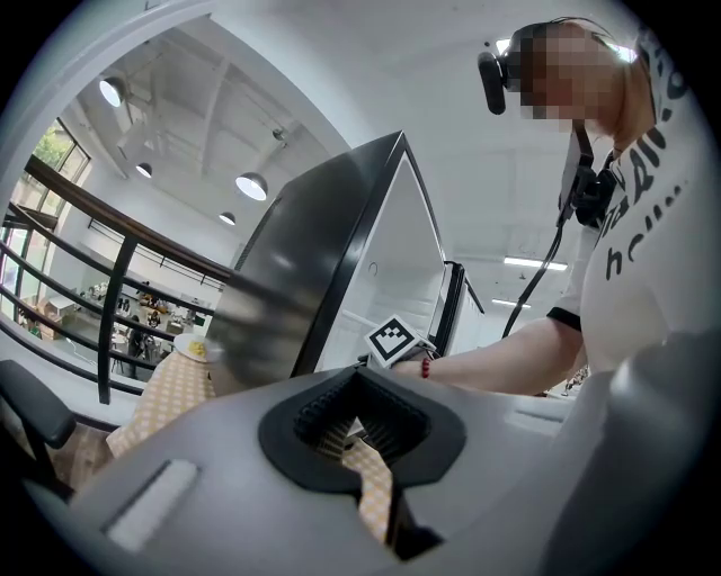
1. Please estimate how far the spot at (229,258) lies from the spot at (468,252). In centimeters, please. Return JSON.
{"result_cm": 611.2}
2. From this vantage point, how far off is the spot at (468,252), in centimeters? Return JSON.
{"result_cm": 382.4}
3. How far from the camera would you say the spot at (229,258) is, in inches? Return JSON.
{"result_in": 148.3}
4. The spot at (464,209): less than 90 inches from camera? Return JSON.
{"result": false}
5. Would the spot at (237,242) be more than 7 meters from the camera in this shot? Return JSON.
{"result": false}
